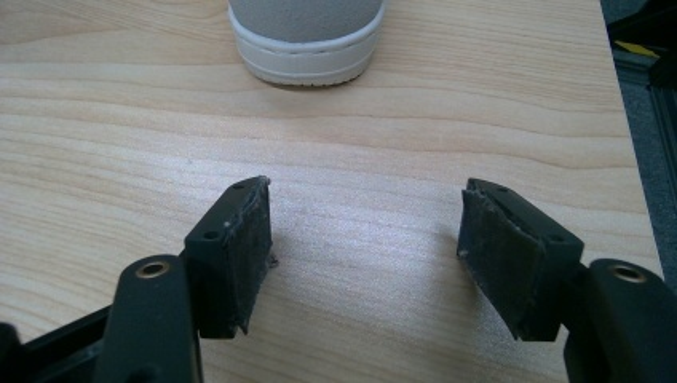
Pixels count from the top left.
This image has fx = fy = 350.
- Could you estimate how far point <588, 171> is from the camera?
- It's roughly 12 cm from the lens.
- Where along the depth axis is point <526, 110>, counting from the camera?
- Depth: 13 cm.
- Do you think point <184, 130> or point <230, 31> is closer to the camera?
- Point <184, 130>, by the look of it.
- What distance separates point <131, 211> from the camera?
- Looks like 11 cm.
